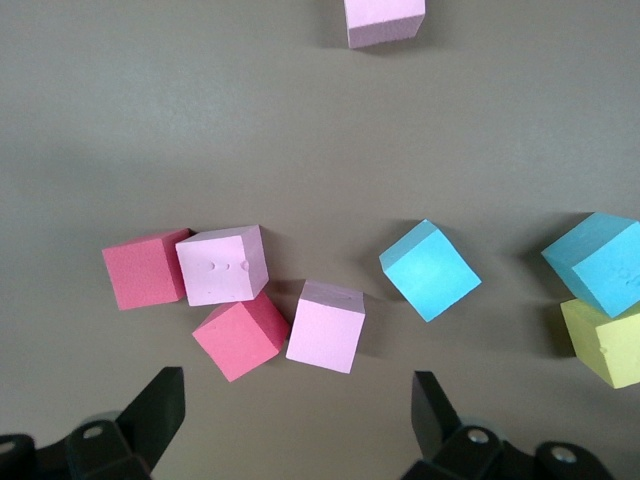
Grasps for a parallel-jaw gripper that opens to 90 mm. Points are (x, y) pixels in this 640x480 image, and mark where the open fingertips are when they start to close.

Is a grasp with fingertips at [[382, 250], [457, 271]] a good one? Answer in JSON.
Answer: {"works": false, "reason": "finger_hits_object"}

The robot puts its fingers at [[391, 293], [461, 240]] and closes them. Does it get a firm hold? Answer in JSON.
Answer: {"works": true}

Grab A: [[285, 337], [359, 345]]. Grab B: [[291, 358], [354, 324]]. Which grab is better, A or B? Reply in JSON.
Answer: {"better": "A", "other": "finger_hits_object"}

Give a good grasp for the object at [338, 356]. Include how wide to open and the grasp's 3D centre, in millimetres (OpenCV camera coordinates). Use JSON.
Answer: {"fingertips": [[286, 313], [368, 333]], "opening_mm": 81, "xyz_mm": [4, 76, 375]}

